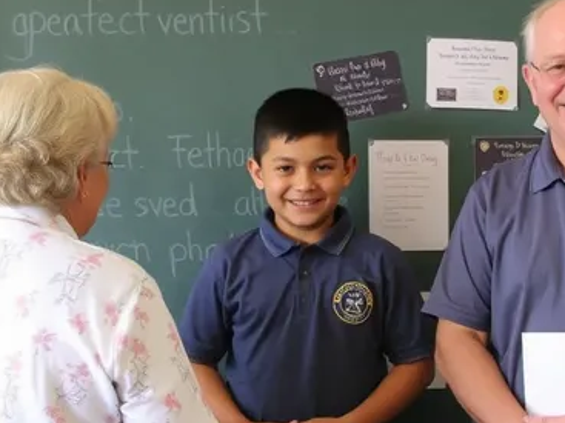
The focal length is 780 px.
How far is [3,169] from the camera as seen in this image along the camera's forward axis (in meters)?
1.01

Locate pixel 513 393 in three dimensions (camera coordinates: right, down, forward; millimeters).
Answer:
(403, 317, 1351)

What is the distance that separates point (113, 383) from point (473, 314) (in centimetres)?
68

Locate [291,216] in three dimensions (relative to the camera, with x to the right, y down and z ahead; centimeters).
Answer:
(2, 1, 159)

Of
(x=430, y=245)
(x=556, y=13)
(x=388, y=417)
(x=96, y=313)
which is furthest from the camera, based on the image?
(x=430, y=245)

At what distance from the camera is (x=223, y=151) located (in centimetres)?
184

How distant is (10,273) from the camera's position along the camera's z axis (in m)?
1.00

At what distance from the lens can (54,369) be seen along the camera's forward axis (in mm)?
984

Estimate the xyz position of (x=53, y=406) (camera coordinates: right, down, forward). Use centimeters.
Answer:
(-29, 25, 99)

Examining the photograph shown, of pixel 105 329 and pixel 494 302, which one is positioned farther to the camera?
pixel 494 302

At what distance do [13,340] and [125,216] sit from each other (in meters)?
0.88

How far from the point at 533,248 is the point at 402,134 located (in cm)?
58

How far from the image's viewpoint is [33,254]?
1.00m

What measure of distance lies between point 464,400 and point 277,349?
1.32ft

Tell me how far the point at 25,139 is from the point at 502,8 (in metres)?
1.27

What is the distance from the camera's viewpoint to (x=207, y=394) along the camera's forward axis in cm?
161

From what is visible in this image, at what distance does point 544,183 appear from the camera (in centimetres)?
137

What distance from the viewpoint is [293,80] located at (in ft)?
6.06

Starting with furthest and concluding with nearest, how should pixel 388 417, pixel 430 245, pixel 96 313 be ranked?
pixel 430 245
pixel 388 417
pixel 96 313

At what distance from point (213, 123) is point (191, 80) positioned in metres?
0.11

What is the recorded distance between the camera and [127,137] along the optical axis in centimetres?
184

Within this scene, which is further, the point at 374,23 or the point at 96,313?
the point at 374,23

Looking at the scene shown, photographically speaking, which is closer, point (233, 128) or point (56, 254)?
point (56, 254)
